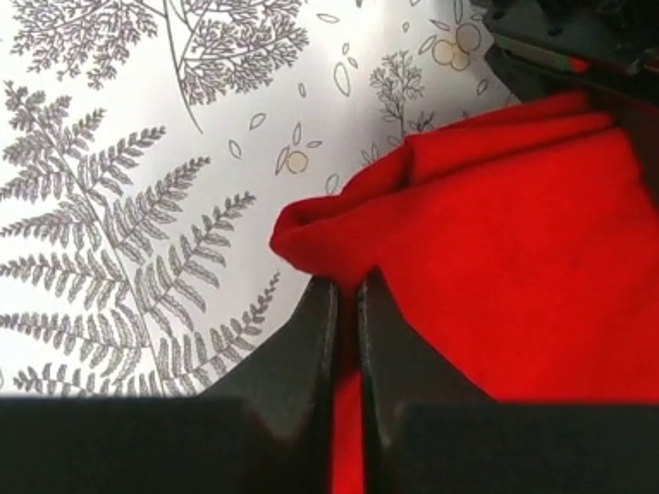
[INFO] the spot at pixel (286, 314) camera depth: 24.1 centimetres
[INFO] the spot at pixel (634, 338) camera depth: 20.8 centimetres
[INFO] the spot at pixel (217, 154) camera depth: 23.0 centimetres
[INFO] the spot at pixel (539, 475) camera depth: 3.2 centimetres
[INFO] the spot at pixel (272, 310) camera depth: 24.0 centimetres
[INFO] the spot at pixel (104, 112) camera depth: 22.7 centimetres
